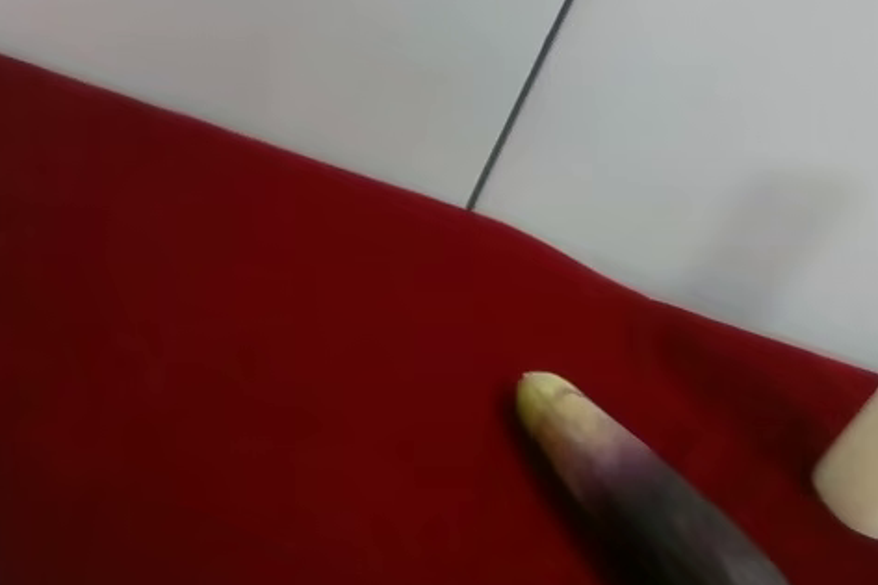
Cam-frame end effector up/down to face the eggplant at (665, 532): Down
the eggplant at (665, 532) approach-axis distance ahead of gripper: 10.1 in
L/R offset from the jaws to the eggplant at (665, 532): Right: 3.7 in
